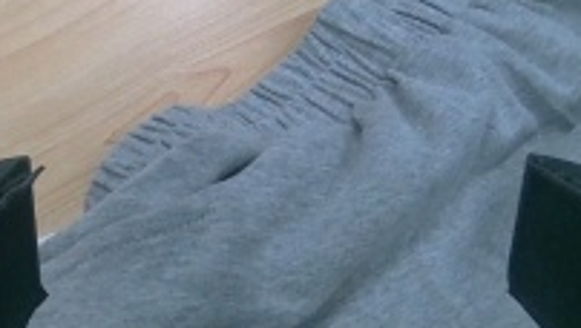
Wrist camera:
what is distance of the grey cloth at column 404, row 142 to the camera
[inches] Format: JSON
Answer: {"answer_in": 8.2}
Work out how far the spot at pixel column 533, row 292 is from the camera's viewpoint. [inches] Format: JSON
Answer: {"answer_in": 4.0}
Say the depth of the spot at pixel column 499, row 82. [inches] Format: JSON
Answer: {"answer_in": 9.5}
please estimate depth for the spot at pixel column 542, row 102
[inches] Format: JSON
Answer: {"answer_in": 9.7}
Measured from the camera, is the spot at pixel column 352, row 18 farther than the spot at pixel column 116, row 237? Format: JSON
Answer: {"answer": true}
